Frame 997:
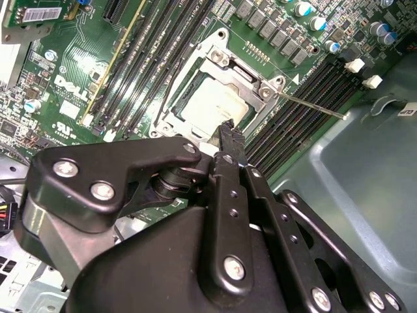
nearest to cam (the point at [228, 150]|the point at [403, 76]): The point at [228, 150]
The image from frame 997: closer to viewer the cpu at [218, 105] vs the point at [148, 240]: The point at [148, 240]
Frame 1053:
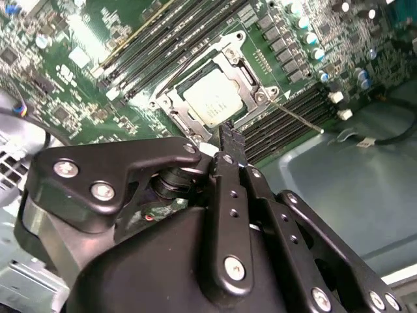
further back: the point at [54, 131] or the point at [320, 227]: The point at [54, 131]
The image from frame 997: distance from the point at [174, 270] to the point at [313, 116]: 184 mm
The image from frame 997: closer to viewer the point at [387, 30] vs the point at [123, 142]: The point at [123, 142]
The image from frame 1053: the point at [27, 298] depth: 246 mm
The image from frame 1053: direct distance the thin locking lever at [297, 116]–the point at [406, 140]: 84 mm
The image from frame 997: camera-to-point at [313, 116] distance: 209 mm
